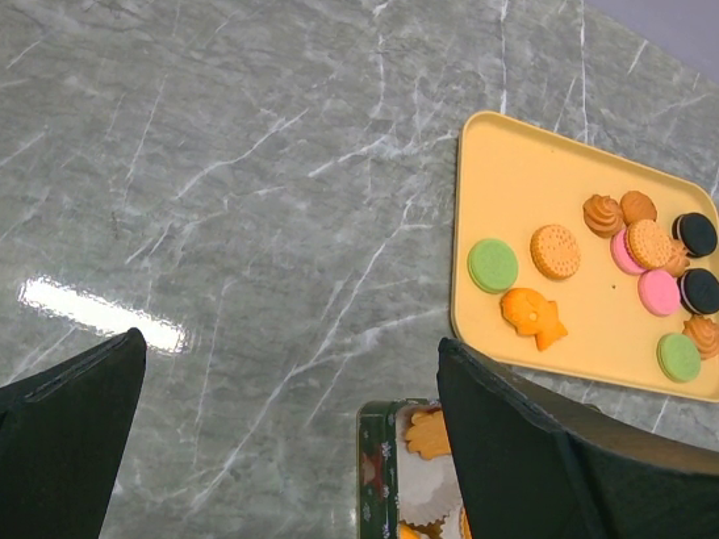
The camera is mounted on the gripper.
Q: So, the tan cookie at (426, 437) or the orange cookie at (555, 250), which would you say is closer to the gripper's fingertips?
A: The tan cookie.
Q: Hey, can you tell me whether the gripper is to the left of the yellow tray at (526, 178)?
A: Yes.
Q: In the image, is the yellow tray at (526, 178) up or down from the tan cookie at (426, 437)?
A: Up.
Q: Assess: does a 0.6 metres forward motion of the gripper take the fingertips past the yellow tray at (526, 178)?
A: Yes.
